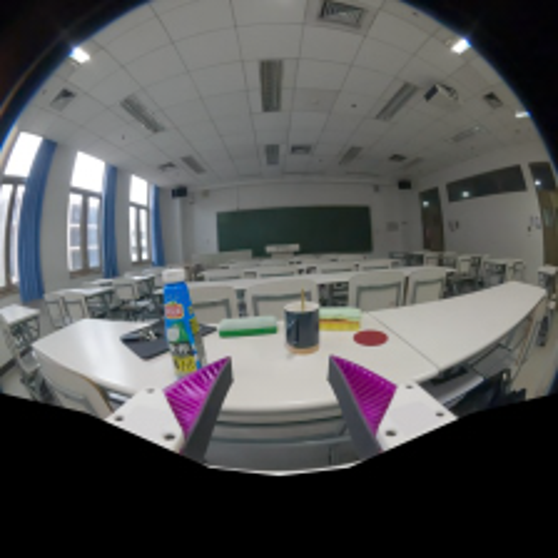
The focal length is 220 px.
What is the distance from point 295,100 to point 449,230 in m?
4.972

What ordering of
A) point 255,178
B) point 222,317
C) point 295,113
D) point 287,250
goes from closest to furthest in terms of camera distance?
point 222,317, point 295,113, point 287,250, point 255,178

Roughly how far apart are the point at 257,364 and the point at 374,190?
7321 mm

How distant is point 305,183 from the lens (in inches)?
244.39

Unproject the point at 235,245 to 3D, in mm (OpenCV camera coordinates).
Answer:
(-1319, -983, 6416)

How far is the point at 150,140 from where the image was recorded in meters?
2.602

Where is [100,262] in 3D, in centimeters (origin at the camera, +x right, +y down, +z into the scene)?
(-349.6, -30.0, 316.6)

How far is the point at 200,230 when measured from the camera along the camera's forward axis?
20.801 feet

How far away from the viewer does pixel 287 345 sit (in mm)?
473

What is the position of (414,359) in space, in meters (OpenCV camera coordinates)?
(0.273, 0.165, 0.354)

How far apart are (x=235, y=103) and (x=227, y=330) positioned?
3020 mm

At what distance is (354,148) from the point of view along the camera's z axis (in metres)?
3.815

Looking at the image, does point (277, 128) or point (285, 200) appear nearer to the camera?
point (277, 128)

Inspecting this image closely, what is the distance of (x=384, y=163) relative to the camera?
4.505m

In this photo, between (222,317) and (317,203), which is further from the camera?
(317,203)

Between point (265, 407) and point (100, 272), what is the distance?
4.538 metres

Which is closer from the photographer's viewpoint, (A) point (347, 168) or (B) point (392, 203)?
(A) point (347, 168)

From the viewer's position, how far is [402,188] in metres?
5.814

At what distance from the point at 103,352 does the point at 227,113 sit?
328.0 centimetres

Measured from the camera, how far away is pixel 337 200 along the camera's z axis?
6.311 meters

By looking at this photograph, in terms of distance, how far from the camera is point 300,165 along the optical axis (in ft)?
16.368

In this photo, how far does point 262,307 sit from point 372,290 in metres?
0.728

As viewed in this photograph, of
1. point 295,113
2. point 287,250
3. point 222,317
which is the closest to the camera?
point 222,317
